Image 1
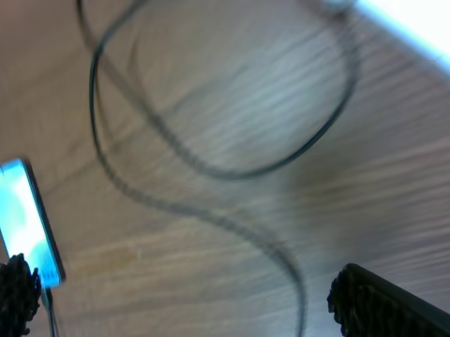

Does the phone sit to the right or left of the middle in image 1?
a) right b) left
b
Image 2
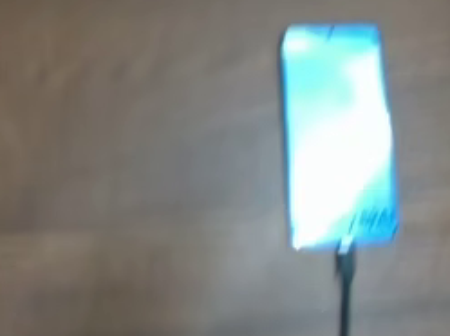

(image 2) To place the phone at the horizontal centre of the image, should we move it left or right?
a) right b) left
b
